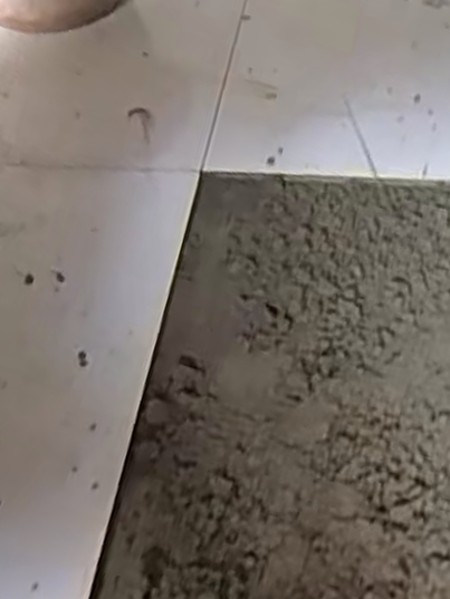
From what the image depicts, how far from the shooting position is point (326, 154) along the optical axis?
0.773 metres

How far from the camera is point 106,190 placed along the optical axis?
76.9 cm

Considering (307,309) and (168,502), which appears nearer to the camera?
(168,502)

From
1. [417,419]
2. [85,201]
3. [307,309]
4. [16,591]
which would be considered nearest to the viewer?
[16,591]

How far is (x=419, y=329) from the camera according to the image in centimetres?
64.5

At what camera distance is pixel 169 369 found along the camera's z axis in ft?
2.107

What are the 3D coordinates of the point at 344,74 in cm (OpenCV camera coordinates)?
(12.2, -23.1, 86.2)

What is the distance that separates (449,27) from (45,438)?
61.7 centimetres

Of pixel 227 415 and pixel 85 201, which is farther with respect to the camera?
pixel 85 201

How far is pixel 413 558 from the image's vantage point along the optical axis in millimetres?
530

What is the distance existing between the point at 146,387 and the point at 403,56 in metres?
0.477

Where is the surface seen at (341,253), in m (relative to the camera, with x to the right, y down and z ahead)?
(0.095, -0.038, 0.701)

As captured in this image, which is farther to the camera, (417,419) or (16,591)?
(417,419)

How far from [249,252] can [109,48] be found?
37.8cm

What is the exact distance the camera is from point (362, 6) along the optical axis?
968 mm

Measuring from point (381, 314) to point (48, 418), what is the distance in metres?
0.253

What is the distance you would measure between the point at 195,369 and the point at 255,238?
0.139 metres

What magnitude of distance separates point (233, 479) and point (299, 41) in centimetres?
54.5

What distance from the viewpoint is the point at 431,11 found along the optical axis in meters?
0.927

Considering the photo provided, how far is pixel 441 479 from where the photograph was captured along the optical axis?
56.3 cm

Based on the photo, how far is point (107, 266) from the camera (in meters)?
0.711

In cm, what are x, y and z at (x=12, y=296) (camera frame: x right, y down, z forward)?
(-16.6, -0.4, 70.5)

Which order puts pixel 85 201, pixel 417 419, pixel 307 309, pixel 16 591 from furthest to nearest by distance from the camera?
pixel 85 201 → pixel 307 309 → pixel 417 419 → pixel 16 591
